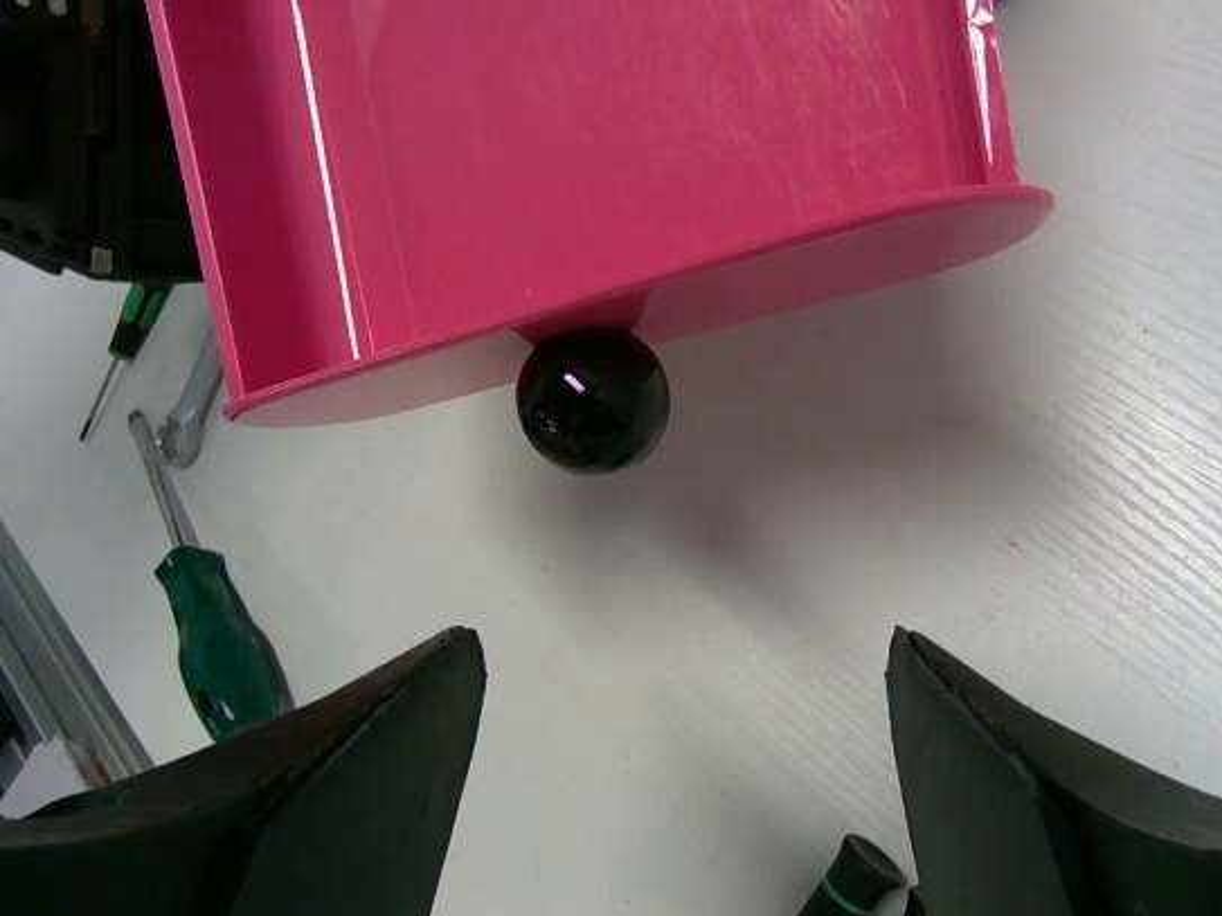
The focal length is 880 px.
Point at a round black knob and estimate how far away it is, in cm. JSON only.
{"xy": [592, 392], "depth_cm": 16.4}
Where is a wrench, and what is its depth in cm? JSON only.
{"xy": [183, 428], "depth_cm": 41.3}
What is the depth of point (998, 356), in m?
0.256
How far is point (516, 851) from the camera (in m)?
0.305
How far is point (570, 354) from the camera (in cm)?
16.6
